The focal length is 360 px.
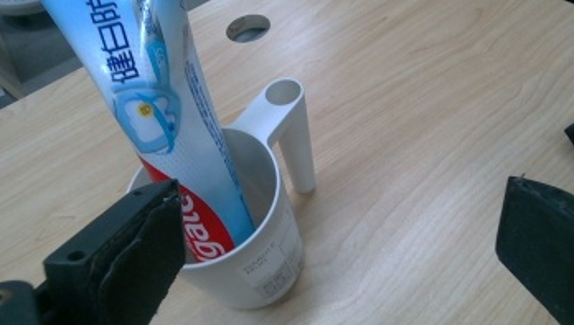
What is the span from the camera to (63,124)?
36.1cm

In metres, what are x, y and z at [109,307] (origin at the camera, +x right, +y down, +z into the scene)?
(-0.032, 0.026, 0.065)

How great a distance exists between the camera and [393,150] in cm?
27.8

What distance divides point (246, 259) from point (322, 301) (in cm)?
9.1

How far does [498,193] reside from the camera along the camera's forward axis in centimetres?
24.3

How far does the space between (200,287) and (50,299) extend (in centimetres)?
11.9

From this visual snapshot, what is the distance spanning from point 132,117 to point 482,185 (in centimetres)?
22.9

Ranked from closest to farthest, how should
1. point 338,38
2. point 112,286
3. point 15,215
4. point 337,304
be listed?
point 112,286
point 337,304
point 15,215
point 338,38

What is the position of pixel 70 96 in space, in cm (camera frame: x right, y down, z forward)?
(-22.6, -6.9, 38.5)

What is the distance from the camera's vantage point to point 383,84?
0.32 m

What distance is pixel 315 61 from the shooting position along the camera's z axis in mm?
354

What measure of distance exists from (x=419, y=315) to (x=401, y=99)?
17.7 centimetres

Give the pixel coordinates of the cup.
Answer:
[263, 223]

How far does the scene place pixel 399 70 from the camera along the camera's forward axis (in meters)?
0.33

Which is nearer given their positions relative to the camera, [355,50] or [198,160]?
[198,160]

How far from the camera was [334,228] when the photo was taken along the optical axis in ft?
0.82

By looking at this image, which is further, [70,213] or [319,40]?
[319,40]

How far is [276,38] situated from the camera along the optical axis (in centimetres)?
38.5
